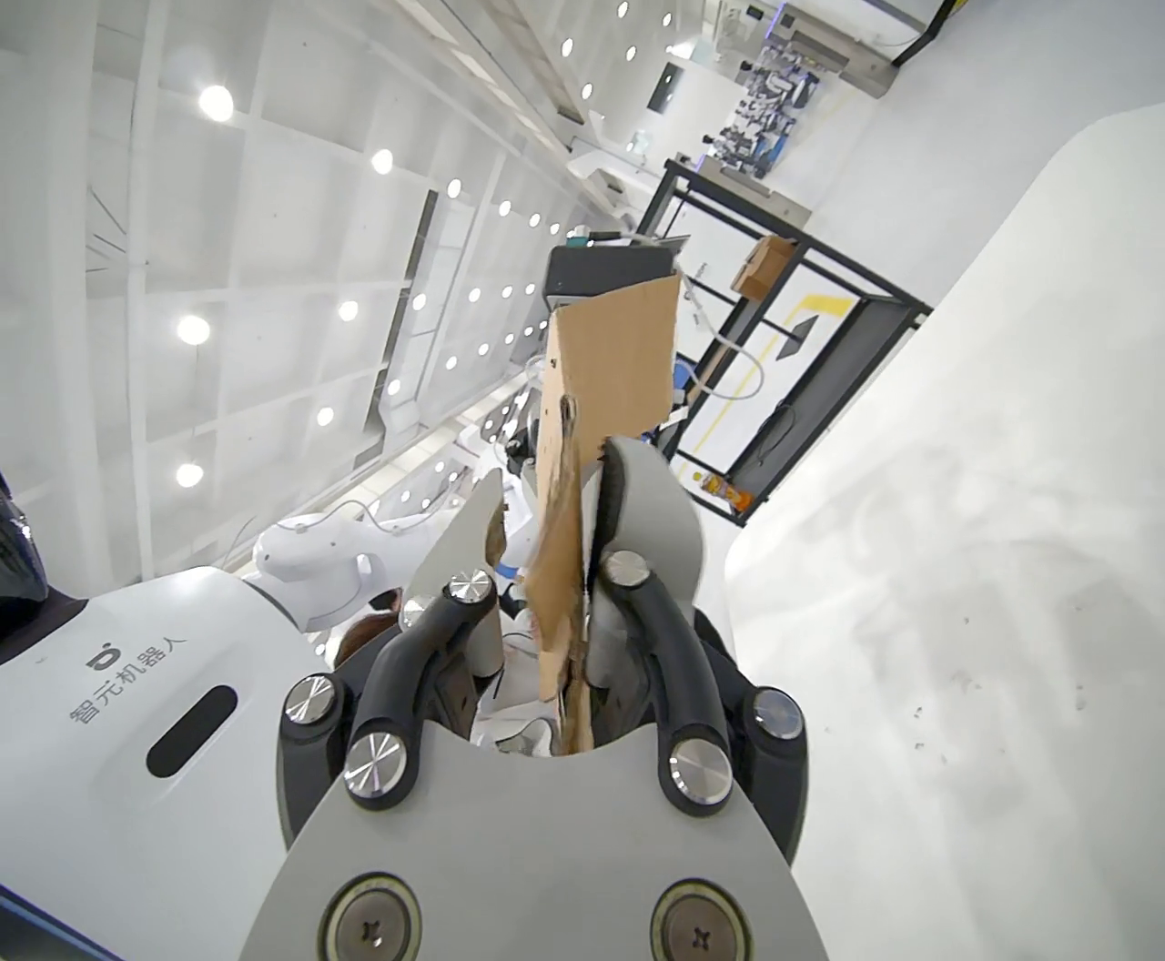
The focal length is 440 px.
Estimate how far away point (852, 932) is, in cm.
22.1
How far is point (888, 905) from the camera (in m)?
0.212
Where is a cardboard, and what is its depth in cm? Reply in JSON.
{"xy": [770, 255], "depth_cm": 111.9}
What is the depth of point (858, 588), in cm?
36.4
